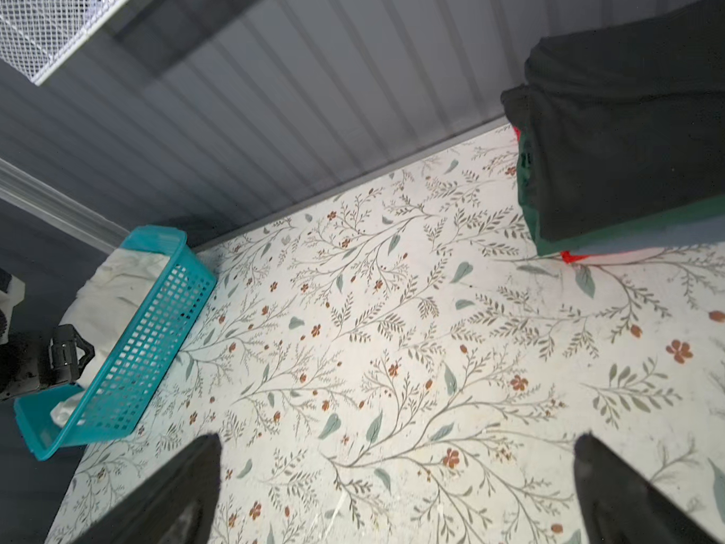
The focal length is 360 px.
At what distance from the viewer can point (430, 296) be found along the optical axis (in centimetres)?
42.3

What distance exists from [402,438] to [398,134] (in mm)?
416

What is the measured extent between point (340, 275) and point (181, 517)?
44.7cm

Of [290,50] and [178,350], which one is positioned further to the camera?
[178,350]

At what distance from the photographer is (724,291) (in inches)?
10.23

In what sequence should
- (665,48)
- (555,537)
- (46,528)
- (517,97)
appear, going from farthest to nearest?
(46,528) → (517,97) → (665,48) → (555,537)

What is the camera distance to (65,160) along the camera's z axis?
2.300 feet

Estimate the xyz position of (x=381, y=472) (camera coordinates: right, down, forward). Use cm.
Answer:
(2.1, 18.5, 36.4)

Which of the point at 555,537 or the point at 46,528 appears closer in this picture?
the point at 555,537

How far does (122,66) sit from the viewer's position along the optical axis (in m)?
0.526

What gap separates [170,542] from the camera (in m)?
0.086

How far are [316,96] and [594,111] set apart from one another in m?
0.375

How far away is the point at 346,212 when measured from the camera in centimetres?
59.1

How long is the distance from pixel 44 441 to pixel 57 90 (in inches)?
19.17

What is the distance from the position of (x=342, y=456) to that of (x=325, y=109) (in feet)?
1.457

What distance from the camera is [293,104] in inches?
21.38

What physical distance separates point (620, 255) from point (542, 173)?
0.105 meters

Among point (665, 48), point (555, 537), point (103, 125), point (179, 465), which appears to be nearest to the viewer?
point (179, 465)

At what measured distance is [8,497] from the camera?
67.7cm

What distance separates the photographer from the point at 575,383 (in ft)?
0.972

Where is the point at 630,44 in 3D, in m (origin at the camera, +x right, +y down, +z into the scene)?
(0.262, -0.208, 0.312)

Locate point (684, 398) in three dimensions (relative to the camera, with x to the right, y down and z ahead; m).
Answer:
(0.243, 0.089, 0.250)

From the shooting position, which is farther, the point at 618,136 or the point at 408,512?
the point at 408,512
